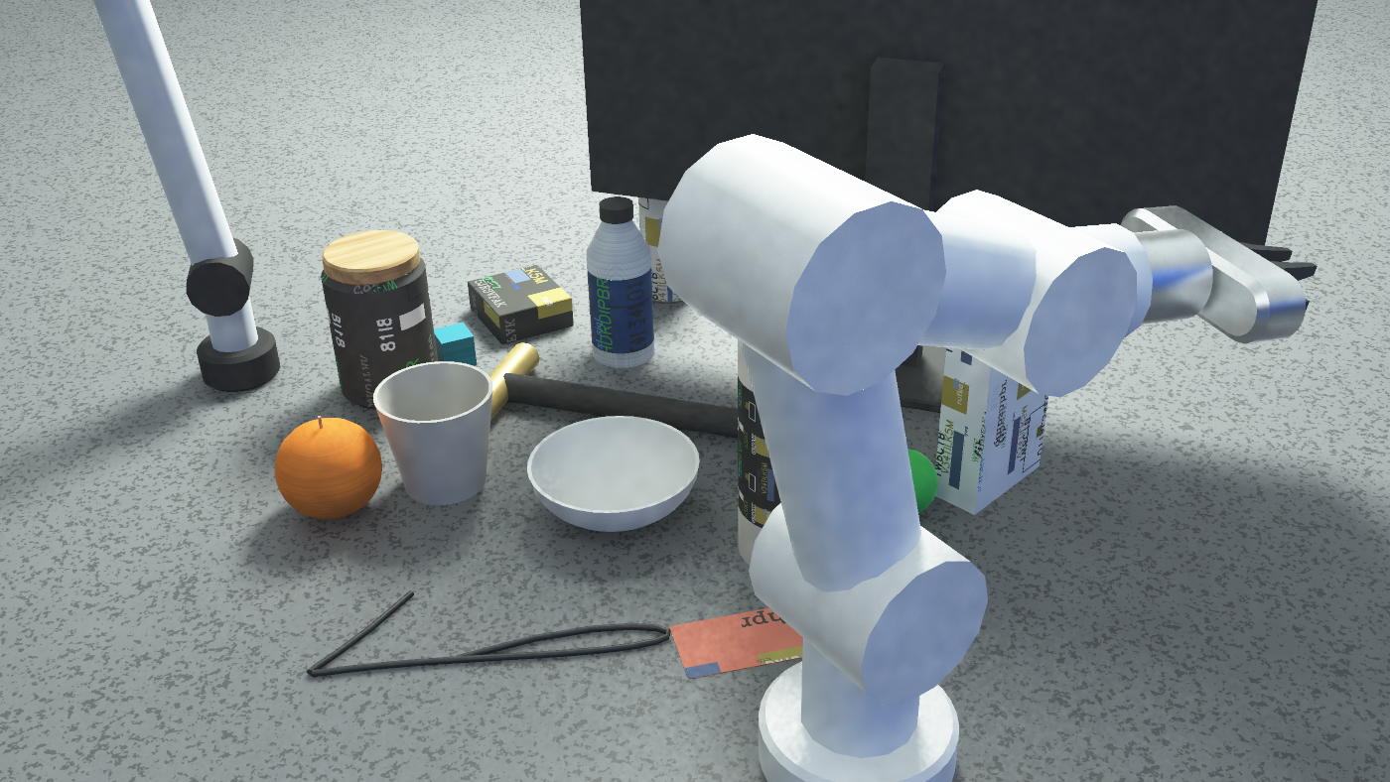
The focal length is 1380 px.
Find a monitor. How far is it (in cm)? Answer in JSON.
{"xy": [961, 103], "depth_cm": 112.1}
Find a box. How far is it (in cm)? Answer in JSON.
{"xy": [520, 304], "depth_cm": 130.0}
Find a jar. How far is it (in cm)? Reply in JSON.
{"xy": [376, 310], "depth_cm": 114.6}
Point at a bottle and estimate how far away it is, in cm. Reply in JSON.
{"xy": [620, 288], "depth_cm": 121.5}
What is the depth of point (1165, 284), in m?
0.818
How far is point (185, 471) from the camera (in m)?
1.125
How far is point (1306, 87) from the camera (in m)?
1.870
